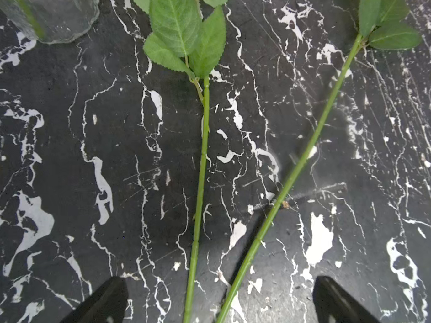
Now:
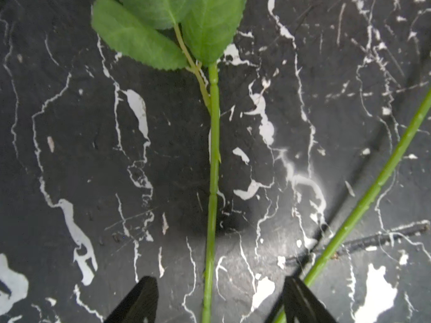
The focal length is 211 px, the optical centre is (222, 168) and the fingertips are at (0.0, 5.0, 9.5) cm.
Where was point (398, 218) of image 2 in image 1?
[325, 180]
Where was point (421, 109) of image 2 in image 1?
[324, 111]
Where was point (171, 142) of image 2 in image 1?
[176, 123]
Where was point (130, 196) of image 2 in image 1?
[145, 157]
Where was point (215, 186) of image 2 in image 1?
[205, 151]
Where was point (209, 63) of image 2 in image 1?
[204, 76]
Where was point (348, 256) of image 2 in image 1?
[296, 206]
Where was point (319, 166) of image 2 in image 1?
[272, 144]
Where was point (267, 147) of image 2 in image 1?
[238, 130]
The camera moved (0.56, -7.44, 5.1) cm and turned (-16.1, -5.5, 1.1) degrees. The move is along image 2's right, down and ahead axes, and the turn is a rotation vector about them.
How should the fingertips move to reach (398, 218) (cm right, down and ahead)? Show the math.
Same point in image 1: (325, 180)
Lens distortion: small
Corrected for the turn = (325, 180) rotated by (16.1, 5.5, -1.1) degrees = (354, 116)
Disparity in y = 116 - 218 = -102 px
Pixels from centre = 116 - 168 = -52 px
Depth = (focal length · move down - pixels from centre · move ahead) / disparity = (211 · (-7.44) - (-52) · 5.1) / (-102) = (-1569.84 - (-265.2)) / (-102) = -1304.64 / (-102) = 12.8 cm
Right of the camera ≈ 10.7 cm
Down from the camera ≈ 2.8 cm
From the fingertips = (right, down, depth) - fingertips = (10.7, 2.8, 12.8) - (0.0, 5.0, 9.5) = (10.7, -2.2, 3.3) cm
Between the fingers? no
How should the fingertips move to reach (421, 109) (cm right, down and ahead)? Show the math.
Same point in image 1: (324, 111)
Lens distortion: small
Corrected for the turn = (324, 111) rotated by (16.1, 5.5, -1.1) degrees = (365, 32)
Disparity in y = 32 - 109 = -77 px
Pixels from centre = 32 - 168 = -136 px
Depth = (focal length · move down - pixels from centre · move ahead) / disparity = (211 · (-7.44) - (-136) · 5.1) / (-77) = (-1569.84 - (-693.6)) / (-77) = -876.24 / (-77) = 11.4 cm
Right of the camera ≈ 10.8 cm
Down from the camera ≈ -3.0 cm
From the fingertips = (right, down, depth) - fingertips = (10.8, -3.0, 11.4) - (0.0, 5.0, 9.5) = (10.8, -8.0, 1.9) cm
Between the fingers? no
